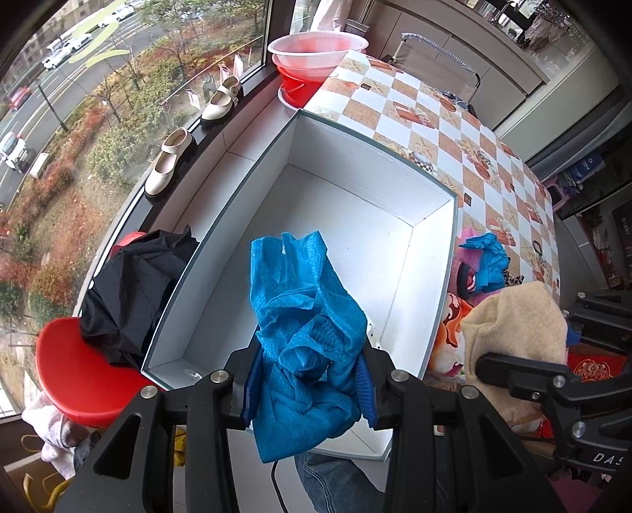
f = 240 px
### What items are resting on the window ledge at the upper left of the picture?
Pale shoes with dark soles

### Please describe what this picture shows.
A black two-jawed gripper holds a crumpled bright blue cloth over a large, open white box, with a red seat, a checkered tabletop and a pile of fabrics nearby.

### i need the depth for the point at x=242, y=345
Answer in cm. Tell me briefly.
Somewhere near 24.3 cm.

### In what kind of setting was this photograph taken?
Indoors, beside a large window overlooking a road

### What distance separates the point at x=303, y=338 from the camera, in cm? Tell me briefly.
8.6 cm or so.

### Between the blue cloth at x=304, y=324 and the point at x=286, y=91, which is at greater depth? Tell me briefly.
That's the point at x=286, y=91.

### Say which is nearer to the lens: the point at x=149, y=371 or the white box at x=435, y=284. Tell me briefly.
The point at x=149, y=371, it seems.

